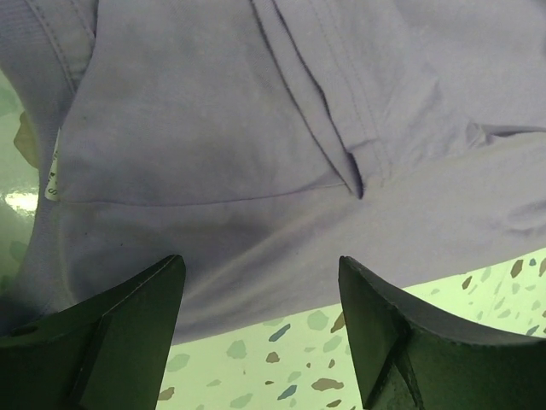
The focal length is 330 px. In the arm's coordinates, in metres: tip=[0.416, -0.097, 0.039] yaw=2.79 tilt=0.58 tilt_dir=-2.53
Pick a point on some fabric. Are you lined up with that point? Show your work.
Fabric: at (262, 140)
Going straight down, the gripper lands at: (243, 236)
Offset right in the picture ≈ 0.011 m
Offset up in the picture ≈ 0.050 m
Picture right, in the arm's axes = (cos(yaw), sin(yaw)) = (cos(2.79), sin(2.79)) = (-0.939, 0.344)
Picture up, in the arm's axes = (-sin(yaw), cos(yaw)) = (-0.344, -0.939)
Move = offset right × picture right + offset up × picture up = 0.011 × (-0.939, 0.344) + 0.050 × (-0.344, -0.939) = (-0.028, -0.043) m
Target = tip + move = (0.416, -0.097) + (-0.028, -0.043) = (0.388, -0.140) m
Distance to move = √((-0.028)² + (-0.043)²) = 0.051 m
Lined up (within 0.02 m)? 0.051 ≥ 0.02, so no
